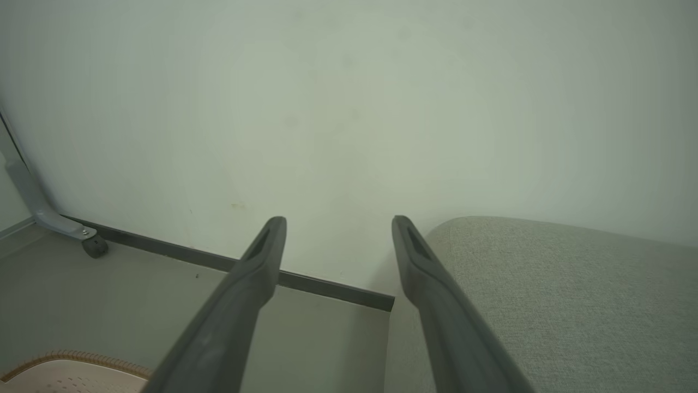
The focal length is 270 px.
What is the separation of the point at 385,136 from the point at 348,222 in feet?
0.59

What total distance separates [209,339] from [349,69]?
1.295 ft

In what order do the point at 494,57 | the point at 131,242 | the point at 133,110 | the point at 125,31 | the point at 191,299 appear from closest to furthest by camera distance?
the point at 494,57 < the point at 125,31 < the point at 133,110 < the point at 191,299 < the point at 131,242

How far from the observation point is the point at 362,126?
0.41m

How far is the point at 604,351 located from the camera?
187mm

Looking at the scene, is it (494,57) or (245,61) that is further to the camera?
(245,61)

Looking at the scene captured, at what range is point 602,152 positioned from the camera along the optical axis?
34.8cm

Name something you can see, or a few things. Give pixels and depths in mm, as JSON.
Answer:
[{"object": "seat", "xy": [546, 299], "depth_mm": 233}, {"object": "black caster", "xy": [94, 245], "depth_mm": 666}]

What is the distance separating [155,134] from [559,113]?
679mm

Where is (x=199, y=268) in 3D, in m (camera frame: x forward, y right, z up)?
(0.681, -0.387, -0.133)

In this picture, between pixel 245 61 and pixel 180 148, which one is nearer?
pixel 245 61

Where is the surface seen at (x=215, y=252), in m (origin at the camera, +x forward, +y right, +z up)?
(0.660, -0.335, -0.091)

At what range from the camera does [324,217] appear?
52.4cm

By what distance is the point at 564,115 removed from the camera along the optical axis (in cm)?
33.9

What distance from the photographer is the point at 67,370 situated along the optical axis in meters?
0.35

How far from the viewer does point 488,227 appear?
0.35 m

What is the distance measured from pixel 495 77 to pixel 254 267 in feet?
1.26

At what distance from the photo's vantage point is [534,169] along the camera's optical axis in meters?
0.38
